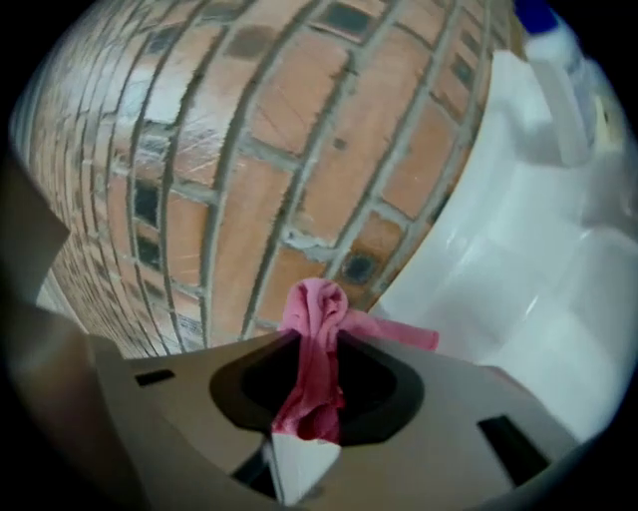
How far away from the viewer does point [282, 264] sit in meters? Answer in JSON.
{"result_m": 0.150}
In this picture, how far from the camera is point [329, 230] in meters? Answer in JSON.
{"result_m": 0.134}
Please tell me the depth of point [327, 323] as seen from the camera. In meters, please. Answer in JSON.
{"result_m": 0.099}
